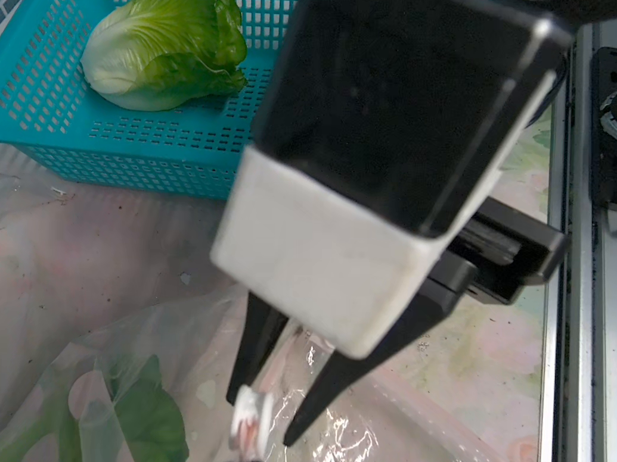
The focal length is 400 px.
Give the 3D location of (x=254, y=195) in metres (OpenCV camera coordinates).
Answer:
(-0.009, -0.005, 0.062)

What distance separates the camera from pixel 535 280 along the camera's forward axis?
0.411 feet

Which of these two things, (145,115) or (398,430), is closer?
(398,430)

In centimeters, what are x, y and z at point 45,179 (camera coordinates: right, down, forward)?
(-27.9, -5.1, 38.6)

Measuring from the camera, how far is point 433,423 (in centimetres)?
32.0

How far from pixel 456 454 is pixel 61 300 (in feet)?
1.141

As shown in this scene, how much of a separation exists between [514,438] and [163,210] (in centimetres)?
34.5

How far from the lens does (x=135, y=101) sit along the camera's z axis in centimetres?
40.6

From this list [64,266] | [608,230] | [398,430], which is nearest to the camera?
[398,430]

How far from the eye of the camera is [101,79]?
1.285ft

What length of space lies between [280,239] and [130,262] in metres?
0.340

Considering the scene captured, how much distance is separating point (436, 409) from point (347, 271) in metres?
0.304

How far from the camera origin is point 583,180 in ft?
1.421

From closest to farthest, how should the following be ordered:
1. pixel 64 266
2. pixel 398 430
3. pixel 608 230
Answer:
pixel 398 430 < pixel 64 266 < pixel 608 230

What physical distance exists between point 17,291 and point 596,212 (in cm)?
54.4

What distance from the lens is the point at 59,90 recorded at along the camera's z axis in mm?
383

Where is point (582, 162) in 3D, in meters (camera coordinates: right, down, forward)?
(0.260, -0.062, 0.441)

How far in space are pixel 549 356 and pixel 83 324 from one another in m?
0.393

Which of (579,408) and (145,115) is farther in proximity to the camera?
(145,115)

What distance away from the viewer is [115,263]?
356 millimetres

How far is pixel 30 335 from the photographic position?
320 mm

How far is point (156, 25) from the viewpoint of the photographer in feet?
1.181
